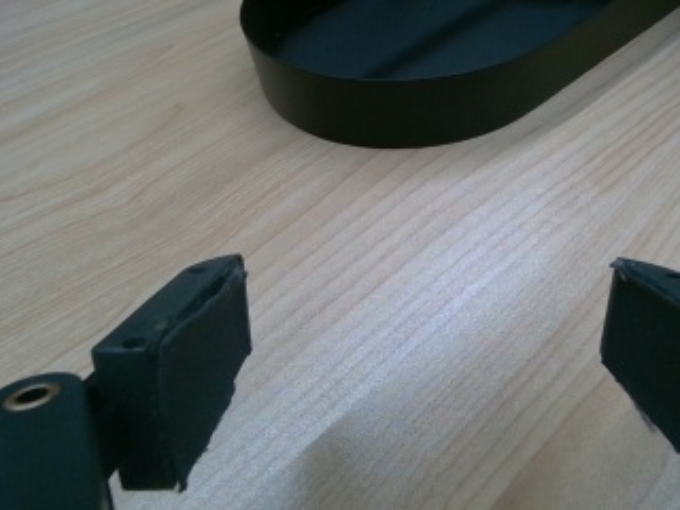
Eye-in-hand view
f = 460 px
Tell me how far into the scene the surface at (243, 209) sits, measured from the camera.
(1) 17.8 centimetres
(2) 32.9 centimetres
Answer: 1
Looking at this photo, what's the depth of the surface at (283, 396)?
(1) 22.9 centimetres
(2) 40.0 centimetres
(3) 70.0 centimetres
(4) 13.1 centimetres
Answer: 4
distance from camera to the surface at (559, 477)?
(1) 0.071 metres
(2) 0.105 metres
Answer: 2
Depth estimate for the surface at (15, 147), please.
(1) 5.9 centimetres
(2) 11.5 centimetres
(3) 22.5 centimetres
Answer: 3
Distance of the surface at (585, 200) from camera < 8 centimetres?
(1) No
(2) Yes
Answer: 1
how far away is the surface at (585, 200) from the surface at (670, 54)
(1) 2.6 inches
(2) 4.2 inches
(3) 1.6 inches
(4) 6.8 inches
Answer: 2
